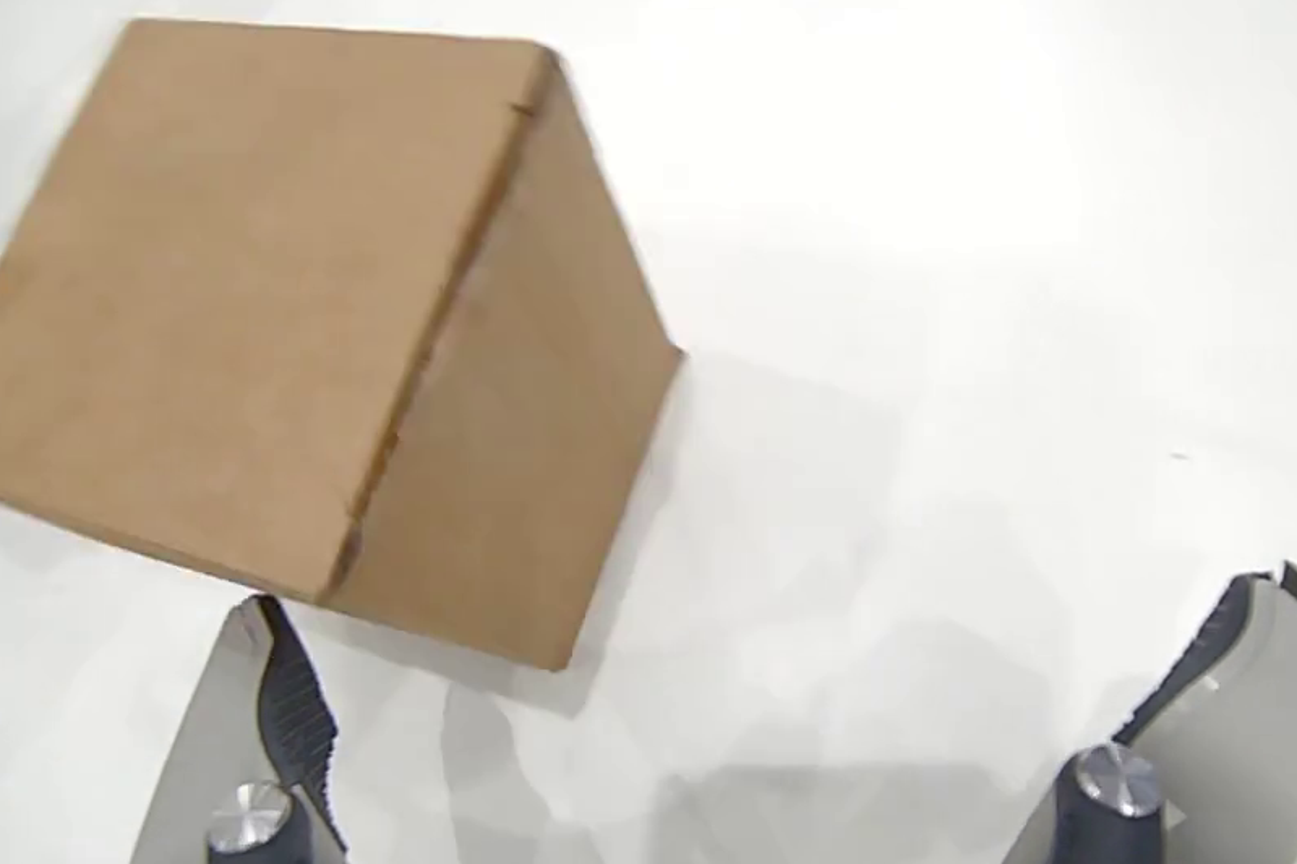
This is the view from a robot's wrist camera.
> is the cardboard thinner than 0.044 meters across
nope
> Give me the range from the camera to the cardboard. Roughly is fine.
The depth is 0.10 meters.
